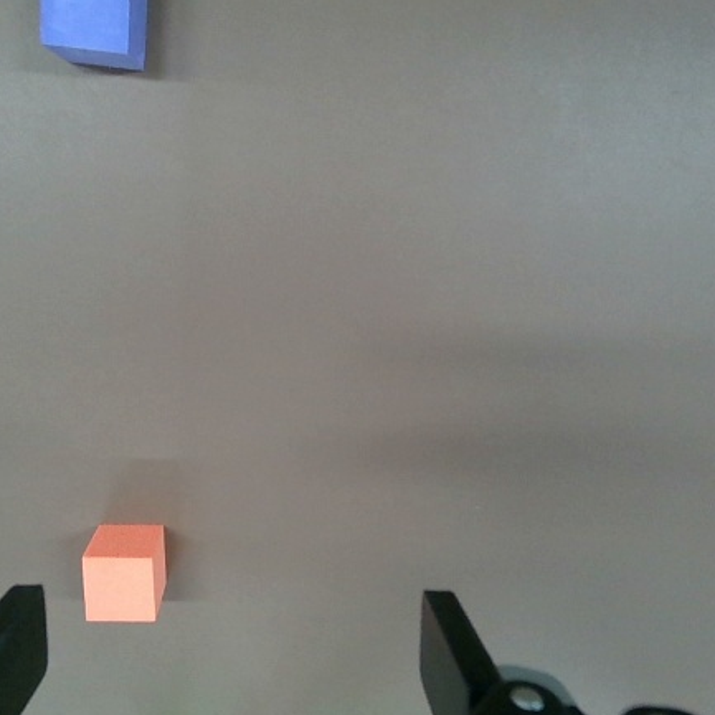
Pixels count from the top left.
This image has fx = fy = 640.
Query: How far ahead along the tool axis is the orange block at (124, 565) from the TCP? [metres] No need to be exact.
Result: ~0.36 m.
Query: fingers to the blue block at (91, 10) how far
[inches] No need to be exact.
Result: ~16 in.
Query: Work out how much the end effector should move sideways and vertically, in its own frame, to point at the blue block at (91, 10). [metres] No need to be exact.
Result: Left by 0.11 m, then up by 0.27 m.
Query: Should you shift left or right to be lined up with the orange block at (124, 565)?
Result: Left.
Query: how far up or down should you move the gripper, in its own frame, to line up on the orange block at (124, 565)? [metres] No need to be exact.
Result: Down by 0.15 m.
